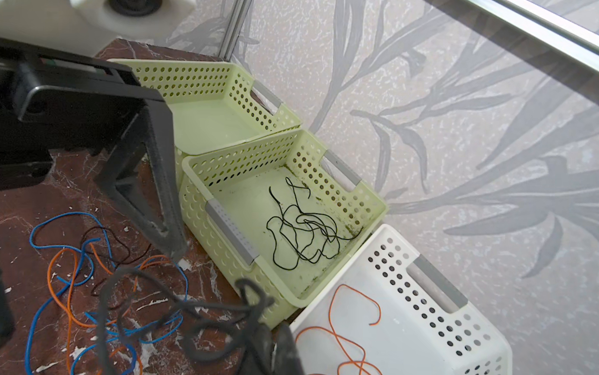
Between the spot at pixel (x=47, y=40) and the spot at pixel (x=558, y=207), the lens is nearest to the spot at pixel (x=47, y=40).
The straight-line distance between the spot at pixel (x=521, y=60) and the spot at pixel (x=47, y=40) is 55.9 centimeters.
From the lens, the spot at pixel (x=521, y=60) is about 44.9 centimeters away.
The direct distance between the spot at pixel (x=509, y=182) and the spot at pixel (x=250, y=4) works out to 71.9 centimeters.
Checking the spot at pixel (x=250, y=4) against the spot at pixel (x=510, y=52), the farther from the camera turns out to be the spot at pixel (x=250, y=4).
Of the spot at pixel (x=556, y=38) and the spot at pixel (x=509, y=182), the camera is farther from the spot at pixel (x=509, y=182).
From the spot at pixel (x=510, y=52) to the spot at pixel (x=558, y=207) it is 21.8 centimeters.
